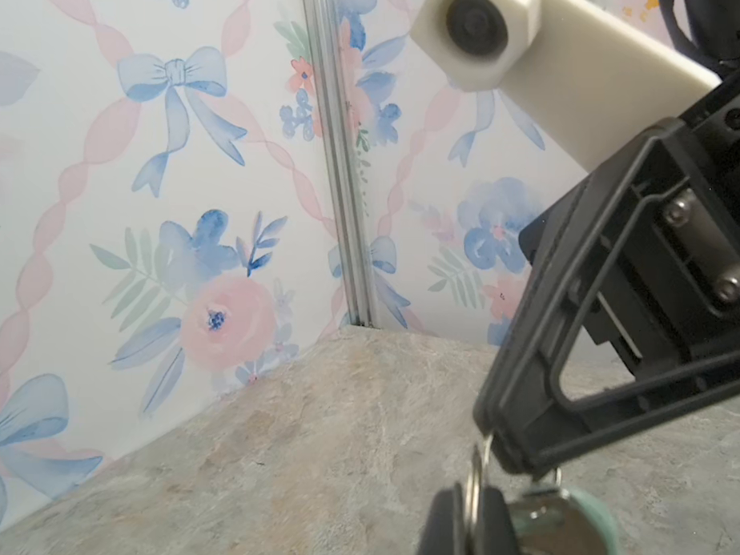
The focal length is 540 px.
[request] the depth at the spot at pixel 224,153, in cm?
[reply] It's 76.0 cm away.
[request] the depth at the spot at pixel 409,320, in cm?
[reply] It's 91.2 cm away.
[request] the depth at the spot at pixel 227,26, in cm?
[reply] It's 74.3 cm away.
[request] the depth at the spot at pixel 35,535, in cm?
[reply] It's 58.0 cm away.
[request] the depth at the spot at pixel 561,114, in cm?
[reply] It's 15.9 cm away.
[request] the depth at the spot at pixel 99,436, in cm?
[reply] It's 68.1 cm away.
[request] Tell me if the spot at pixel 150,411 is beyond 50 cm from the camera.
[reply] Yes.
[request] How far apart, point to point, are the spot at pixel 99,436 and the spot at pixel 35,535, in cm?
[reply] Looks like 11.5 cm.
